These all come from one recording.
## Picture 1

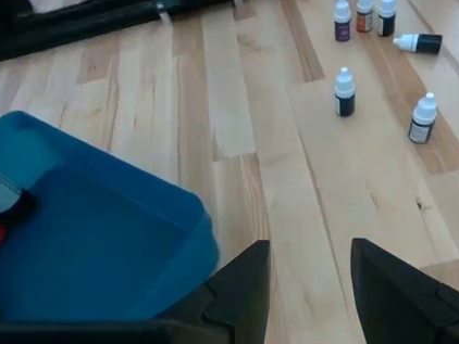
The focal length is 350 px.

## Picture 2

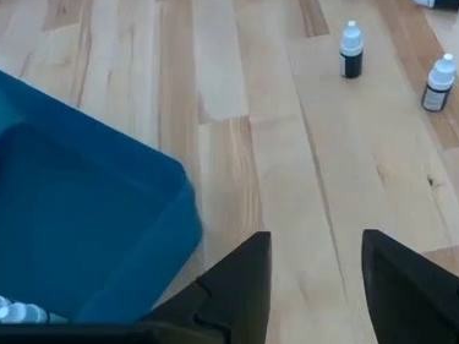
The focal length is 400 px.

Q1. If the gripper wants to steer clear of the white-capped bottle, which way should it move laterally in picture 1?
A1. left

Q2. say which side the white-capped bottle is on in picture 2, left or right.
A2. right

